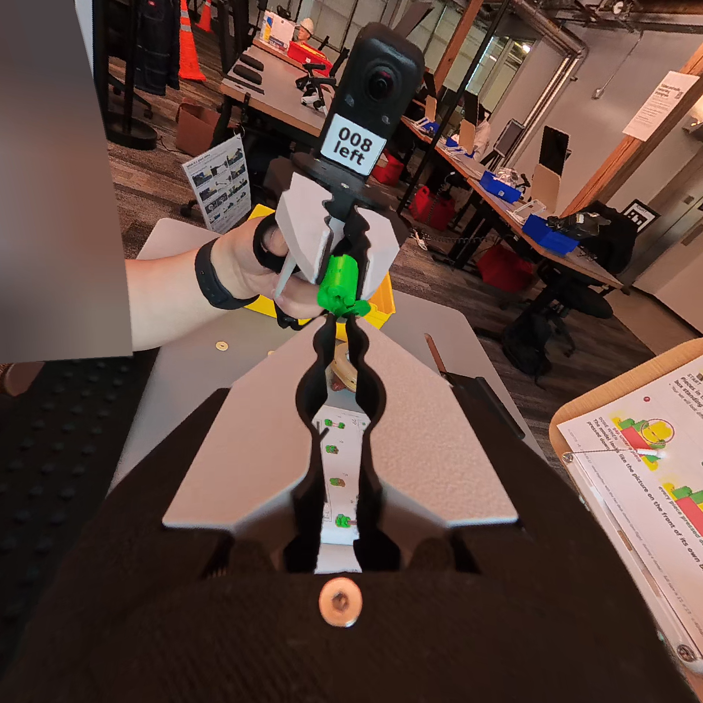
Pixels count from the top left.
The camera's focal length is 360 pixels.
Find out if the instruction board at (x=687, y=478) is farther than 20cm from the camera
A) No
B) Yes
B
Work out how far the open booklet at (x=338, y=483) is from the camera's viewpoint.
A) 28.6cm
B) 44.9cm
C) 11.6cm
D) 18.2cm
B
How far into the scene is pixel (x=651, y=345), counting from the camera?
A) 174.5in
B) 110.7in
A
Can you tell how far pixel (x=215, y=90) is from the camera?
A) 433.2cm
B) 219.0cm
A
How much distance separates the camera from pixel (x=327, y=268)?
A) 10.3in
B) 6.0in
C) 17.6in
B
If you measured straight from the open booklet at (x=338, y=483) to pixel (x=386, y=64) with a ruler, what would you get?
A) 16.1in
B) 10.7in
A
